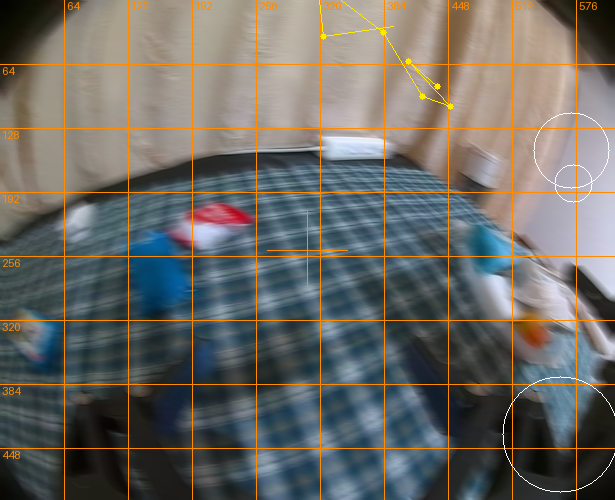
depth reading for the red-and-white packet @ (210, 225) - 0.21 m
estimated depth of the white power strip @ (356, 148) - 0.45 m
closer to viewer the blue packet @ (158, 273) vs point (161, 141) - the blue packet @ (158, 273)
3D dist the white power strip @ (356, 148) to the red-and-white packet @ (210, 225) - 0.37 m
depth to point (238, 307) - 0.18 m
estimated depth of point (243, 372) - 0.15 m
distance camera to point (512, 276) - 0.23 m
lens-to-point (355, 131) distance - 0.45 m
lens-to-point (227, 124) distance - 0.34 m
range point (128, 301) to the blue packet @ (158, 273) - 0.05 m
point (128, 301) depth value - 0.17 m
